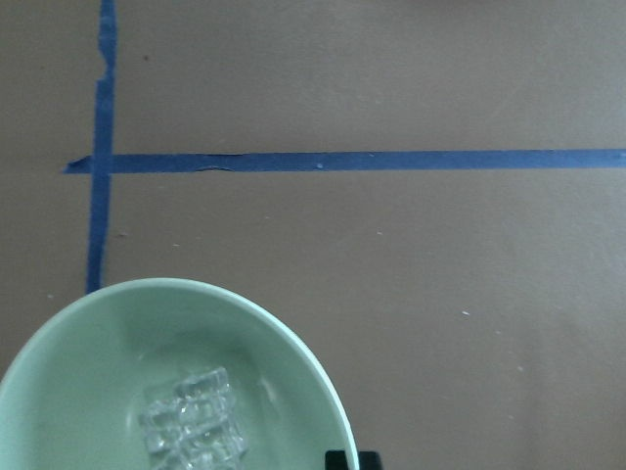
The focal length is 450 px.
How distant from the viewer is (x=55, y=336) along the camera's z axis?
0.554ft

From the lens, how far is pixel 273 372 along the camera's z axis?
195 millimetres

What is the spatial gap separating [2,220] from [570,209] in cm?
29.7

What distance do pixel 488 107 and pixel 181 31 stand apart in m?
0.170

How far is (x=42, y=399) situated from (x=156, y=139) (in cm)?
13.2

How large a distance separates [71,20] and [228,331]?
188mm

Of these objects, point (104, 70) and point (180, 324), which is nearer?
point (180, 324)

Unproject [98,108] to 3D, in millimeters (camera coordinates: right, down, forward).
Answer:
(-113, -66, 237)

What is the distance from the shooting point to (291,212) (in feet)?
0.774

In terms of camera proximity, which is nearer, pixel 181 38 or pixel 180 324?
pixel 180 324

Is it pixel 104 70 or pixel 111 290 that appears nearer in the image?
pixel 111 290

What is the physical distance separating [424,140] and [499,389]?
0.134 m

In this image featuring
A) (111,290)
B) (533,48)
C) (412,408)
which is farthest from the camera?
(533,48)

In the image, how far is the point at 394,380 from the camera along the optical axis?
0.749 ft

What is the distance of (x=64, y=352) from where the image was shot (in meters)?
0.173

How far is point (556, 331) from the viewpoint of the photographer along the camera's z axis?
23.5cm

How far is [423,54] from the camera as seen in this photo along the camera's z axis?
0.246 metres

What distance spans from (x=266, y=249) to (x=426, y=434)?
0.403ft

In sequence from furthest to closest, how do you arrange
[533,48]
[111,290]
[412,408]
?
[533,48], [412,408], [111,290]

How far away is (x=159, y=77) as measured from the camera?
240 millimetres

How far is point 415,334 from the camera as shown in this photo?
23.2 cm

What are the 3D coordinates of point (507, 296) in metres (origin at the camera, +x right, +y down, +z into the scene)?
(0.100, 0.033, 0.236)

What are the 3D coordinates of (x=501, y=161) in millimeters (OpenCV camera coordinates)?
(100, -39, 242)
